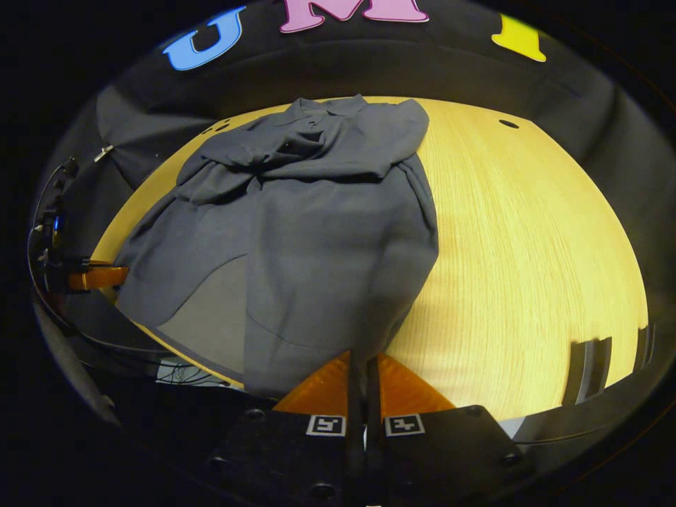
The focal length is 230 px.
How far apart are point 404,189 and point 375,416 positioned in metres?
0.233

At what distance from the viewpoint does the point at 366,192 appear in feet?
0.775

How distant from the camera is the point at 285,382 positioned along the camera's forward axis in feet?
0.443

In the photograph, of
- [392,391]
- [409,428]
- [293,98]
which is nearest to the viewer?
[409,428]

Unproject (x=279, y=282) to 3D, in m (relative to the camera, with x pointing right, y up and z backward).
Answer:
(-0.050, -0.027, -0.189)

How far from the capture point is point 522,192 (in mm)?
221

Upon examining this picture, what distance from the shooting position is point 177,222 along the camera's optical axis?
0.276 meters

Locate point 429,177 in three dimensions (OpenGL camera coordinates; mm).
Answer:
(113, 109, -253)

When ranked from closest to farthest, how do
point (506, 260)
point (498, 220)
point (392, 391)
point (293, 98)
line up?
point (392, 391) → point (506, 260) → point (498, 220) → point (293, 98)

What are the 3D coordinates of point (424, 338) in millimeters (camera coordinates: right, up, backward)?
(61, -70, -145)

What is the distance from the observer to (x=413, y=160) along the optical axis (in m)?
0.256

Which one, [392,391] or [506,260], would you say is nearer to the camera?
[392,391]

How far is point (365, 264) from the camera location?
186mm

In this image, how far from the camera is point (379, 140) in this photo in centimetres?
27.5

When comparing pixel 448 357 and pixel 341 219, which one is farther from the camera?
pixel 341 219

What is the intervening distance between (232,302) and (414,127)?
1.170 ft

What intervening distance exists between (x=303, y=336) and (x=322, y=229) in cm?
11.2

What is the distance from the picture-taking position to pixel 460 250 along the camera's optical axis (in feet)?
0.603

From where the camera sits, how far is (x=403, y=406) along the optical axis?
0.237 feet

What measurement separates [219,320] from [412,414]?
7.23 inches

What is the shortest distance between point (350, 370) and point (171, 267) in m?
0.256

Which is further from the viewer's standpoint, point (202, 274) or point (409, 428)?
point (202, 274)

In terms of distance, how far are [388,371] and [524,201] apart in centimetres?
28.3
